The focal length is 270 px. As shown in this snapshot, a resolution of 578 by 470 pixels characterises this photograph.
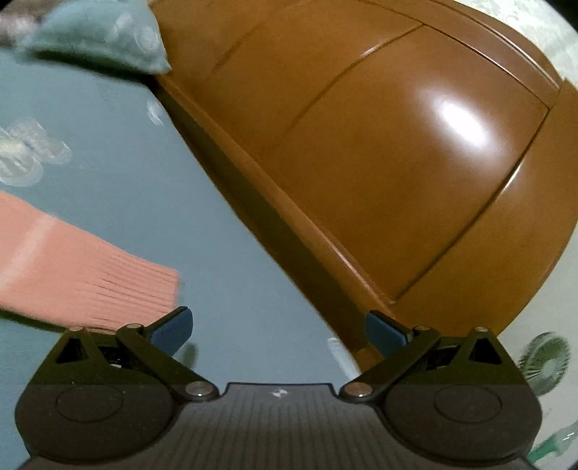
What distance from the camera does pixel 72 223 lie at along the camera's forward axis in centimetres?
16.4

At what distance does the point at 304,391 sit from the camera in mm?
57

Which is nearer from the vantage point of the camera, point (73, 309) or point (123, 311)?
point (73, 309)

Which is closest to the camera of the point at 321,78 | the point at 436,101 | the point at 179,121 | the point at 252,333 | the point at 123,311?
the point at 123,311

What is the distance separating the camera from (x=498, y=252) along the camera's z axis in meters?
0.223

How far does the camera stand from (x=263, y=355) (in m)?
0.199

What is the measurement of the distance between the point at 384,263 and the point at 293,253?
0.331 feet

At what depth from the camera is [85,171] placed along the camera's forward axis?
0.688ft

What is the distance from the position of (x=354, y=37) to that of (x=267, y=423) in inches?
17.84

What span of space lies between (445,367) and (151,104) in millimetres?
602

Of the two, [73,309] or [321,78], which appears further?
[321,78]

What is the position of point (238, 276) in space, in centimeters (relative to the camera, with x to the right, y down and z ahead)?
(-4.0, 2.7, 25.3)

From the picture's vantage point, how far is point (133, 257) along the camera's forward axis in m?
0.171

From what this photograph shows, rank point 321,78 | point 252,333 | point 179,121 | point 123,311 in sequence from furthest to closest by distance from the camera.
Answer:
point 179,121 → point 321,78 → point 252,333 → point 123,311

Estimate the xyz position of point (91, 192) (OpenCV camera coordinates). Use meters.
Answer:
(-0.175, -0.051, 0.199)

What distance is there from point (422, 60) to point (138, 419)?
16.78 inches

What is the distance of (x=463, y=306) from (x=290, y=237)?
8.37 inches

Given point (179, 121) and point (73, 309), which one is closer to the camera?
point (73, 309)

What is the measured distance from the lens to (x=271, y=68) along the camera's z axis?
0.359 metres

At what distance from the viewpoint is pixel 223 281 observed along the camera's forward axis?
0.236 meters

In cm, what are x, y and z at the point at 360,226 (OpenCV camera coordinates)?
(8.8, -2.4, 28.4)

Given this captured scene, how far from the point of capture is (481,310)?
23.0 centimetres

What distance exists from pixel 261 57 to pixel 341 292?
0.394 m
